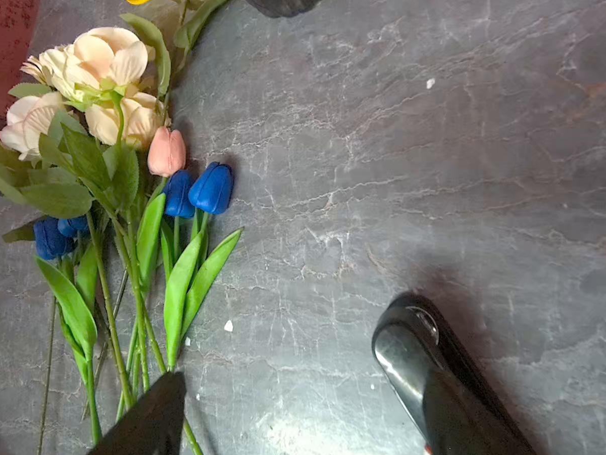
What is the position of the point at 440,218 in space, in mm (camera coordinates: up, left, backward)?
(6, -92, -229)

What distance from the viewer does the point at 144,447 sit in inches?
3.10

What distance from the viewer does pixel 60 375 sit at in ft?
1.302

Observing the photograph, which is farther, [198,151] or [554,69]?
[198,151]

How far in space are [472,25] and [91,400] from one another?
44.1 centimetres

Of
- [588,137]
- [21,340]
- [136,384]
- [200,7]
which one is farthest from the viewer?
[21,340]

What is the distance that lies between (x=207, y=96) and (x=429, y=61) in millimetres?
217

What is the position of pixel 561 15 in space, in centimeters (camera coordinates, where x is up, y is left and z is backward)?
(12.6, -16.4, -20.8)

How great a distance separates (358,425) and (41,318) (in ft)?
1.343

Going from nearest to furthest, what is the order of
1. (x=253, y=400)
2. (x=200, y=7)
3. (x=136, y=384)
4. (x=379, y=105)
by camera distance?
1. (x=379, y=105)
2. (x=253, y=400)
3. (x=200, y=7)
4. (x=136, y=384)

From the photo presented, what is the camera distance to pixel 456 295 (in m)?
0.221

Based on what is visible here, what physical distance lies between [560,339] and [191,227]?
0.286 metres

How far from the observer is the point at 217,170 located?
0.967 ft

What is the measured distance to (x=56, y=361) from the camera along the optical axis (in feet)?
1.321

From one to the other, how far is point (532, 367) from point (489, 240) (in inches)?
2.70

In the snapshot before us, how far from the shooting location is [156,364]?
1.085ft

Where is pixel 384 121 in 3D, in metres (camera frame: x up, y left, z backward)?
(0.076, -0.062, -0.254)

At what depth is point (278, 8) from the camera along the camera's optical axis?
0.288 meters

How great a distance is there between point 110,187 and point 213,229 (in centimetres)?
10.2

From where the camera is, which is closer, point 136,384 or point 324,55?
point 324,55

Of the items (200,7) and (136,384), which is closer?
(200,7)

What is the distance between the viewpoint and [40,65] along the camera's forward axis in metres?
0.386

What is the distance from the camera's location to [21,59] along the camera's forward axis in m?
0.606
